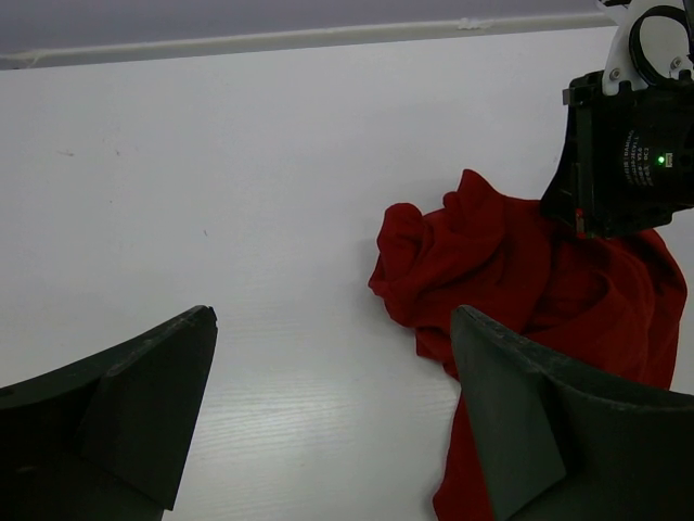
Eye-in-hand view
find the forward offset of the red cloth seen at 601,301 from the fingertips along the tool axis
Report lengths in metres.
0.085m
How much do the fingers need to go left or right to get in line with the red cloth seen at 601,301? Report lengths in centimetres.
right by 18.2cm
